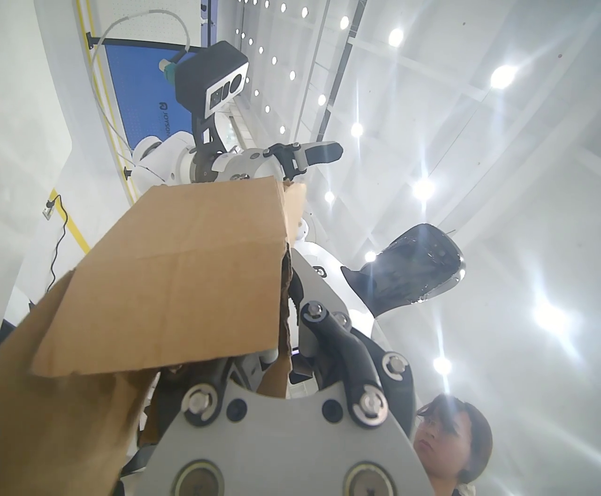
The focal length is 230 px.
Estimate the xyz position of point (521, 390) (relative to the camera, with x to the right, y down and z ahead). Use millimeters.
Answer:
(3283, 1933, 2816)

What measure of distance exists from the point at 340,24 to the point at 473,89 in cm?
315.6

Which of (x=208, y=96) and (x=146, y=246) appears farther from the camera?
(x=208, y=96)

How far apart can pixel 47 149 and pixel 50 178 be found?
6.0 centimetres

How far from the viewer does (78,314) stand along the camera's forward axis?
0.077 m

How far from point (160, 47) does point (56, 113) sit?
2.535m

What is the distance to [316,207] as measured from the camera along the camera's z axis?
6.480 metres

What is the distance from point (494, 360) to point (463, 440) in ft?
12.846

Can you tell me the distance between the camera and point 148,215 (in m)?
0.118

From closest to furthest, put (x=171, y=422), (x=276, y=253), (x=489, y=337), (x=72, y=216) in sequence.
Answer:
(x=171, y=422)
(x=276, y=253)
(x=72, y=216)
(x=489, y=337)

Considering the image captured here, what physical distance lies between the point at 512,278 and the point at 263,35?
8.232 meters

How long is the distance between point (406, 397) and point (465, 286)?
178.21 inches

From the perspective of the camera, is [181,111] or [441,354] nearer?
[181,111]

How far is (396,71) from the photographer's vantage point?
3907 mm

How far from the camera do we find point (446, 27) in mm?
3063

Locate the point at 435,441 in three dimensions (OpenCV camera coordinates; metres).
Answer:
(0.406, 0.518, 0.571)

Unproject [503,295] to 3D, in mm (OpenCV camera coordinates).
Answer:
(3142, 632, 3090)

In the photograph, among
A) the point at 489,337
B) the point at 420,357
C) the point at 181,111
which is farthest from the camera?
the point at 420,357

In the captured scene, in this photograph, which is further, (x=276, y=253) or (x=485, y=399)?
(x=485, y=399)

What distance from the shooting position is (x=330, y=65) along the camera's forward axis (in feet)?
15.969

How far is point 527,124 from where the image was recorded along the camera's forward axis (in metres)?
2.681

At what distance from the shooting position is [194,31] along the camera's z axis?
209.5 cm

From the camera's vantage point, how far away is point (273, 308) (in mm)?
79
